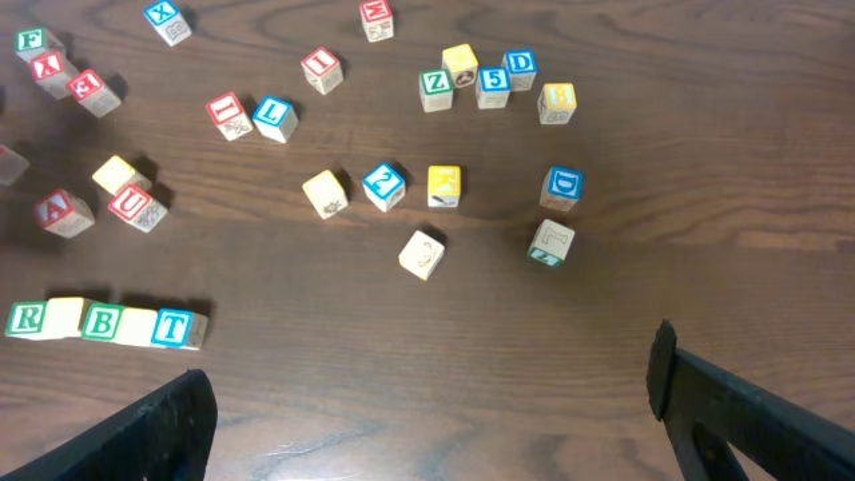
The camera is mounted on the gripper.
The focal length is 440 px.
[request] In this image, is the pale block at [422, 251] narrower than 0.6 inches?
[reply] No.
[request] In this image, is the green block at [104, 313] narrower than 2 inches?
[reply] Yes.
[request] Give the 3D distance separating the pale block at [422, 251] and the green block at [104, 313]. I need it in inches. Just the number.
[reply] 11.0
